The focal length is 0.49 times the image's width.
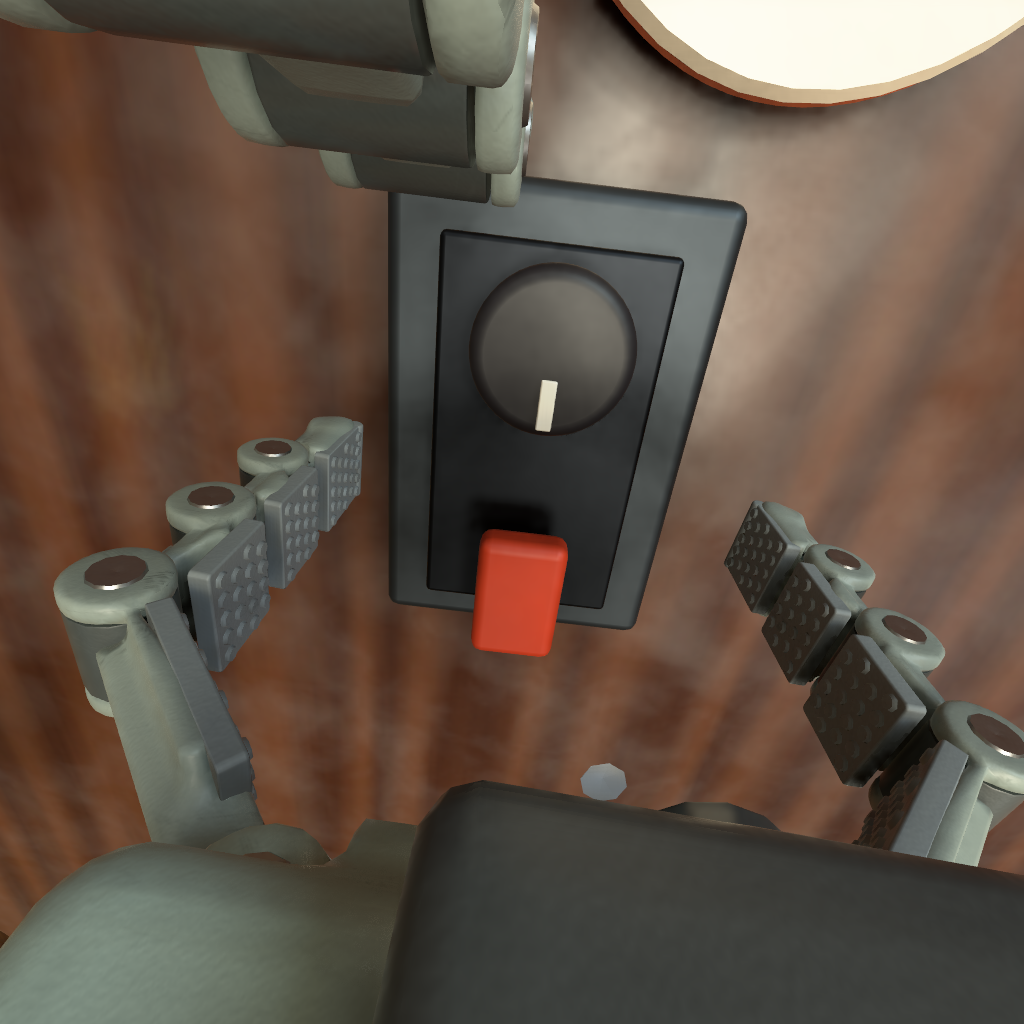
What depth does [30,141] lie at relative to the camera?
167 mm

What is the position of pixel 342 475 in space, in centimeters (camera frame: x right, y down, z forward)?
(-4.3, -0.9, 13.5)

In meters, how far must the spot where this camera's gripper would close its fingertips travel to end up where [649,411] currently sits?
0.043

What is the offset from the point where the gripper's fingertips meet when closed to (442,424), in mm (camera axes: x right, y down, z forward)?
(-33, -24, 17)

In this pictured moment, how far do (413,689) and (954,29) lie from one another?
0.962 ft

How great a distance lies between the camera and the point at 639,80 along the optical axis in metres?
0.151

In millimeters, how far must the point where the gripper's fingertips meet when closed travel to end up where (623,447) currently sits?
34

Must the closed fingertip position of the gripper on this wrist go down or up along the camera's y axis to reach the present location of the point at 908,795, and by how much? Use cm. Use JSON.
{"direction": "down", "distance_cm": 4.4}

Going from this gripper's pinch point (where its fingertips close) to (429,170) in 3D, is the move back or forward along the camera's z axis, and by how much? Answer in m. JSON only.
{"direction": "back", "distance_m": 0.087}

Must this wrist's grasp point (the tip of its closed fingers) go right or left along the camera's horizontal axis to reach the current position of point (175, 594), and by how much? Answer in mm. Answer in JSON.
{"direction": "left", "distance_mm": 64}

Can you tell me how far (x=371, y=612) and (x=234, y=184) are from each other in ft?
0.568

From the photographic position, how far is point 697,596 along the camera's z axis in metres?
0.234

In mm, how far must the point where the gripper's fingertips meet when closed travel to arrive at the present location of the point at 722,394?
87

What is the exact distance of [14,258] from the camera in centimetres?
18.4

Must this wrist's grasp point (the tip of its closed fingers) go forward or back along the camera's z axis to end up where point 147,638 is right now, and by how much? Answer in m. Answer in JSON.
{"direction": "back", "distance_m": 0.079}

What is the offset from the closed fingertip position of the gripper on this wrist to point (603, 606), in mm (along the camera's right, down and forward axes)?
(24, 40, 54)

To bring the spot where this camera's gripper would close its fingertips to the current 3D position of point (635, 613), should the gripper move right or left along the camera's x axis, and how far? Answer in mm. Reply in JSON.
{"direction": "right", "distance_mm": 37}

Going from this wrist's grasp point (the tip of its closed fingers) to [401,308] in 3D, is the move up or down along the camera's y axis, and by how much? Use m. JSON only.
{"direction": "up", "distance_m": 0.057}

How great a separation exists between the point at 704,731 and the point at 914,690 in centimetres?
20.1

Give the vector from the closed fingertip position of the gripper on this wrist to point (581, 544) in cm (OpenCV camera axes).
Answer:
(1.3, 1.5, 3.5)
